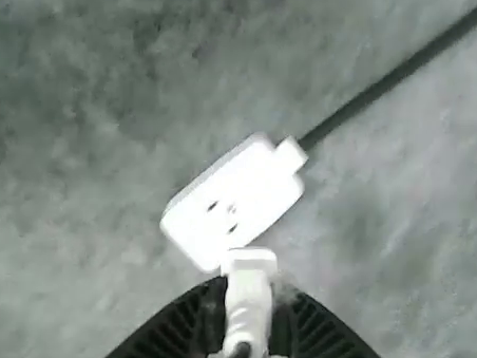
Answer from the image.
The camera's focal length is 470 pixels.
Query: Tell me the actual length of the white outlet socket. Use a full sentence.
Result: The maximum extent of the white outlet socket is roughly 6.7 cm.
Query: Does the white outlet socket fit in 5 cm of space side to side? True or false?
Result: true
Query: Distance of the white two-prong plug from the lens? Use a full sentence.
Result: The range from the camera to the white two-prong plug is 13.1 cm.
